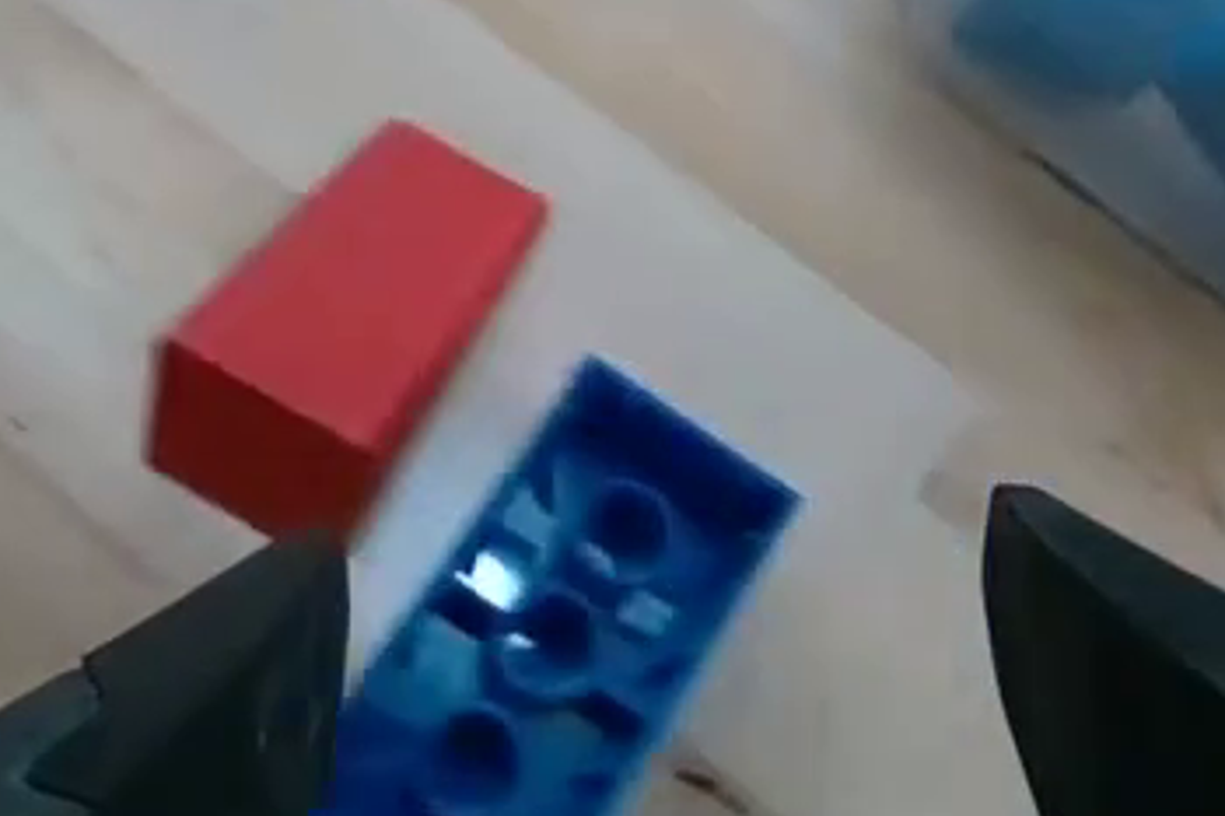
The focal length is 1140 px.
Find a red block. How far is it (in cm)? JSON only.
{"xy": [313, 351], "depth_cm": 13.8}
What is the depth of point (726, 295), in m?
0.173
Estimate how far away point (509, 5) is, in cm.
18.7
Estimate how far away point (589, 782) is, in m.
0.126
